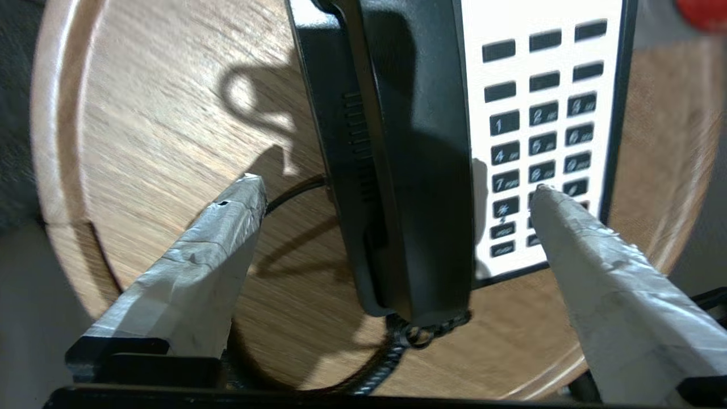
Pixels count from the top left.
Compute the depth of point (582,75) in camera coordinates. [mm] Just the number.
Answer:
157
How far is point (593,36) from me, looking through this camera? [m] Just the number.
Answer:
0.150
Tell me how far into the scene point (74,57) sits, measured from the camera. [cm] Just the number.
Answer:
17.3
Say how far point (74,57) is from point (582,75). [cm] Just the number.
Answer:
22.9
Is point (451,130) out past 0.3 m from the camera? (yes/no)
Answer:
No.
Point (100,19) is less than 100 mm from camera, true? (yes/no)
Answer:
No.
